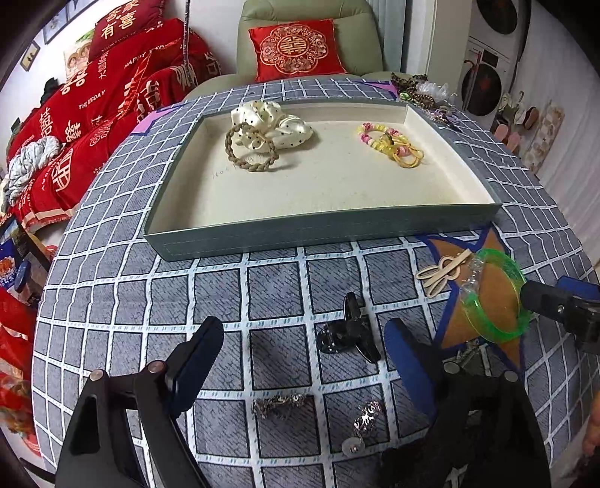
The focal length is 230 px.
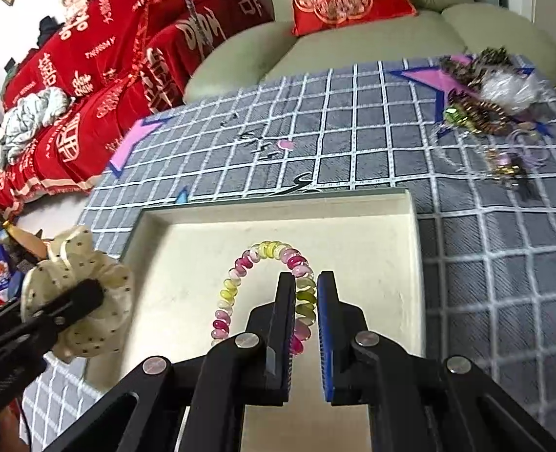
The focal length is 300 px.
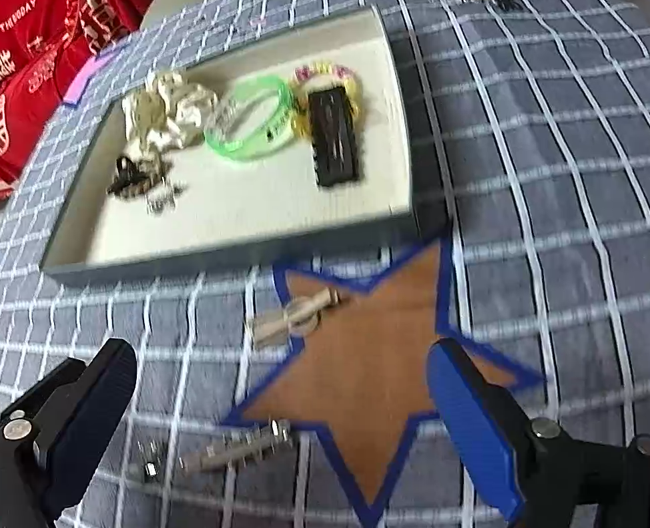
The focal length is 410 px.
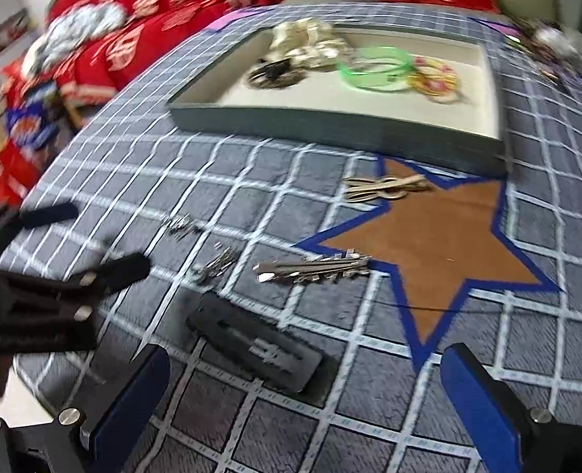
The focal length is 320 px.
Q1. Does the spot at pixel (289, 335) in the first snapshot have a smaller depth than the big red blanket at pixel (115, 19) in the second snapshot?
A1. yes

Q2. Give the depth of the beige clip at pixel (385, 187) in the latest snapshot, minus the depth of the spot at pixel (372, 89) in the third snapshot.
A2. -7.8 cm

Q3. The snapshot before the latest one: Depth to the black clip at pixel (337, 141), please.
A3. 26.3 cm

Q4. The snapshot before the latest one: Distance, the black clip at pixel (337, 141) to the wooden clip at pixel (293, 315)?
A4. 11.9 cm

